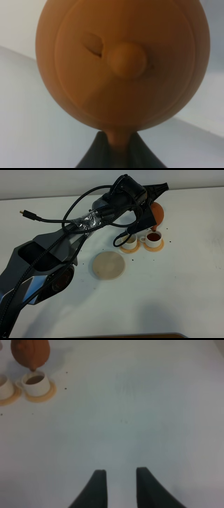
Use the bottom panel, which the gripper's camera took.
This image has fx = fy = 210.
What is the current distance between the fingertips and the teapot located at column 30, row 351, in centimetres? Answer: 37.6 centimetres
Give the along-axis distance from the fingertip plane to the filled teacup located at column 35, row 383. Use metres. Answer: 0.369 metres
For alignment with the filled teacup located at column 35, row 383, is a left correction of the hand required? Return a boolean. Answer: true
